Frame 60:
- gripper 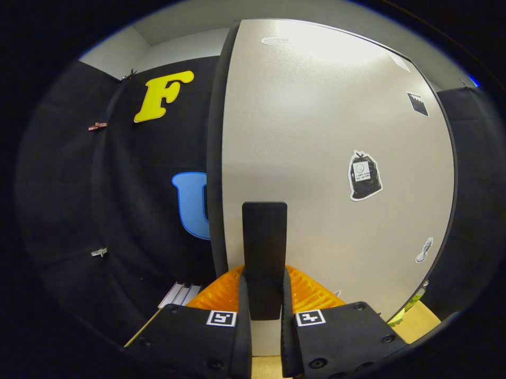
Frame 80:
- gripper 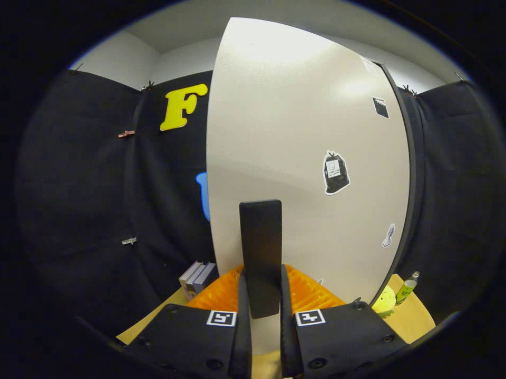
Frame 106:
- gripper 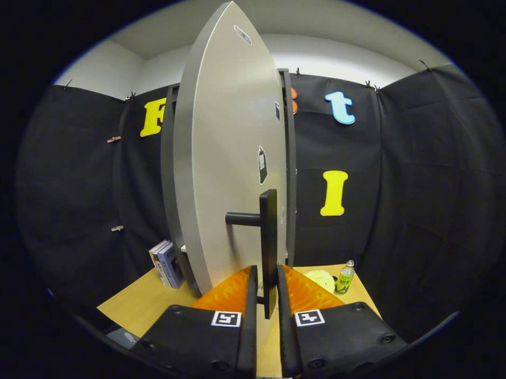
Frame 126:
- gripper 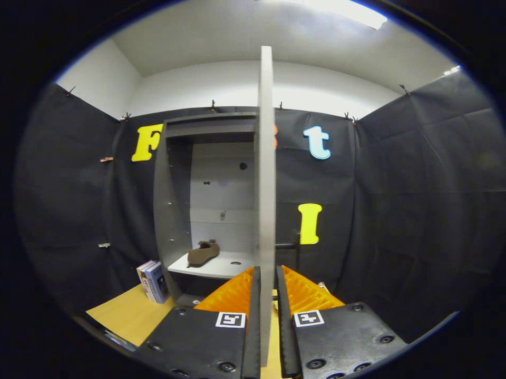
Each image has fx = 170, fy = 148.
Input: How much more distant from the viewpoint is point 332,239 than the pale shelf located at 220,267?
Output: Point 332,239 is farther by 40.7 cm.
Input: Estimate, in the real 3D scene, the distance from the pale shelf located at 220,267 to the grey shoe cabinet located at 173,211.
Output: I'd say 29.6 cm.
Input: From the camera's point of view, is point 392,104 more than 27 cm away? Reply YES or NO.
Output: YES.
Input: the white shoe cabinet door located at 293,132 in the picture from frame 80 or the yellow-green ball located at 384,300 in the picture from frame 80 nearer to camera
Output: The white shoe cabinet door sits closer.
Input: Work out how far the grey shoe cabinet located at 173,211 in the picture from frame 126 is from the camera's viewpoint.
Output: Around 60.4 cm.
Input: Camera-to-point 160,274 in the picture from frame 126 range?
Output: Looks like 63.3 cm.
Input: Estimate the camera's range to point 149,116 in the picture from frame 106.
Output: Looks like 85.3 cm.
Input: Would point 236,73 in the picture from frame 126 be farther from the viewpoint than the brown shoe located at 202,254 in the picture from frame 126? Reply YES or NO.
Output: YES.
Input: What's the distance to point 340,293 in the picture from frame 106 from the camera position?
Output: 49.2 cm.
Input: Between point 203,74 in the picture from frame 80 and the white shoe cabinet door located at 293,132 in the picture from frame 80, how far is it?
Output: About 95.2 cm, straight-line.
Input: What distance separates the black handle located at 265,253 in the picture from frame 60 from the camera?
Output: About 11.4 cm.
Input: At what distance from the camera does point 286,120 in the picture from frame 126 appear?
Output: About 101.4 cm.
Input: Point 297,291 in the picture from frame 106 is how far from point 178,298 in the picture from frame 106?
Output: Estimated: 73.4 cm.
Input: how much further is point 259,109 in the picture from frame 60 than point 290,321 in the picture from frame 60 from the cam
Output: Around 8.2 cm, I think.
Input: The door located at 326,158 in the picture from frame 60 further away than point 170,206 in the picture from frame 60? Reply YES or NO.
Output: NO.
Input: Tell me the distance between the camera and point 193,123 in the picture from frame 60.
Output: Close to 58.4 cm.
